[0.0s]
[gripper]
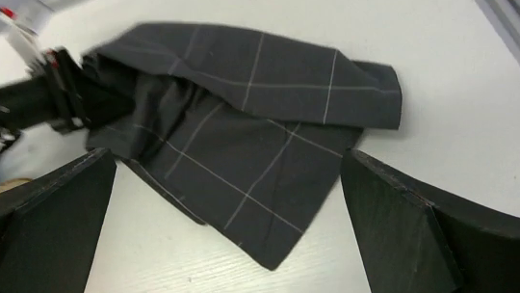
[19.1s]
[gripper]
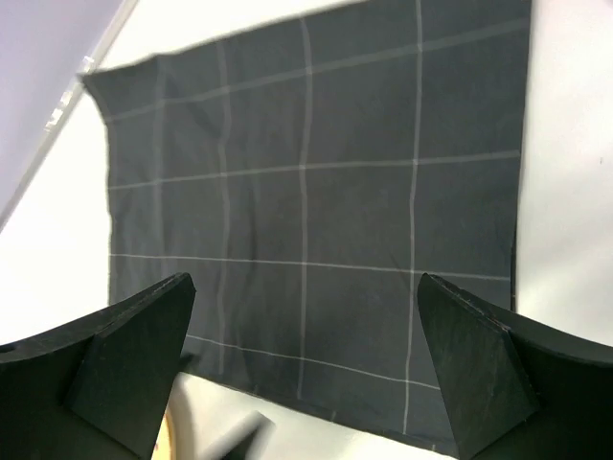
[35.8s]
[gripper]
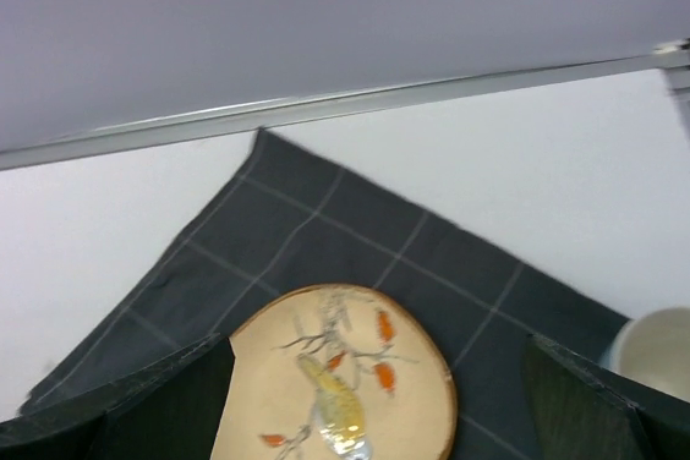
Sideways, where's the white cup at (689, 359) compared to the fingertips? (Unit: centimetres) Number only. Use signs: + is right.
19.5
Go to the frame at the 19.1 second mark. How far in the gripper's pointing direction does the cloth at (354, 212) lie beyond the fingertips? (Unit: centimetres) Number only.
14.1
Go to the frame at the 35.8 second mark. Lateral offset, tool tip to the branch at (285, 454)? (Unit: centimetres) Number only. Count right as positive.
-6.7
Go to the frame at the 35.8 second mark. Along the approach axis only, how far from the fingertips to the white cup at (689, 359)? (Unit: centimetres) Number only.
7.4
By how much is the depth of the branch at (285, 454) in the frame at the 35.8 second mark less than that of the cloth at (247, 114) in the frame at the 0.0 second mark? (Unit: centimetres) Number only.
6.9
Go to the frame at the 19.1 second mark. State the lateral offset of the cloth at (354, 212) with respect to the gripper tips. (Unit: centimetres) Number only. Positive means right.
4.3
